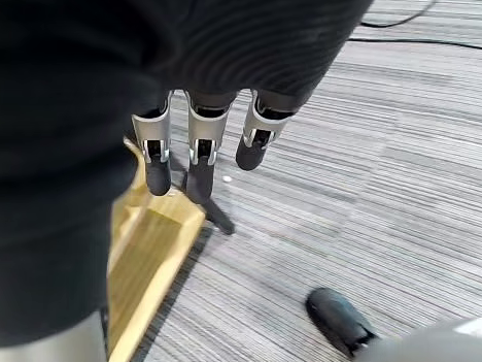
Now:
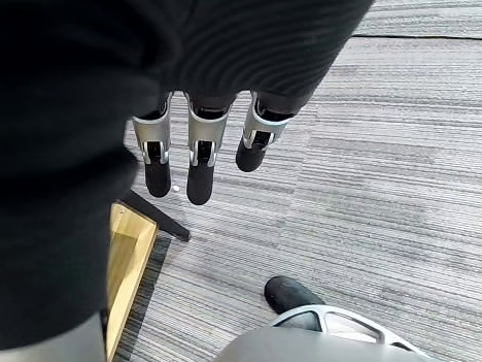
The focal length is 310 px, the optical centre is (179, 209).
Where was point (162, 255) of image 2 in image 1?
[202, 244]
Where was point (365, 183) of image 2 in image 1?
[438, 205]
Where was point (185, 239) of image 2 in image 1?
[229, 233]
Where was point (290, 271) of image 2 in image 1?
[338, 285]
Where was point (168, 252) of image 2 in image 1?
[208, 242]
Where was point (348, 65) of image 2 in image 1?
[441, 74]
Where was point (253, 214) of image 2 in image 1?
[306, 218]
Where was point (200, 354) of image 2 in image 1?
[226, 350]
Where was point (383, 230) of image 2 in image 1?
[449, 259]
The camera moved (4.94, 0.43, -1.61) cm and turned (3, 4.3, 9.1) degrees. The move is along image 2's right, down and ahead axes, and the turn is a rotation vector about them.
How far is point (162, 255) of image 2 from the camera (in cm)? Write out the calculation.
Same point in image 1: (202, 244)
Lens distortion: small
Without the rotation = (202, 244) rotated by (-3, -4.3, -9.1) degrees = (185, 258)
Shift in x = 185 − 162 = 23 px
Pixels from centre = 185 − 179 = 6 px
Depth = (focal length × move right − pixels from centre × move ahead) ÷ shift = (310 × 4.94 − 6 × (-1.61)) ÷ 23 = (1531.4 − (-9.66)) ÷ 23 = 1541.06 ÷ 23 = 67.0 cm
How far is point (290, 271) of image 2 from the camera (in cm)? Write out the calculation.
Same point in image 1: (338, 285)
Lens distortion: small
Without the rotation = (338, 285) rotated by (-3, -4.3, -9.1) degrees = (322, 275)
Shift in x = 322 − 290 = 32 px
Pixels from centre = 322 − 179 = 143 px
Depth = (focal length × move right − pixels from centre × move ahead) ÷ shift = (310 × 4.94 − 143 × (-1.61)) ÷ 32 = (1531.4 − (-230.23)) ÷ 32 = 1761.63 ÷ 32 = 55.1 cm
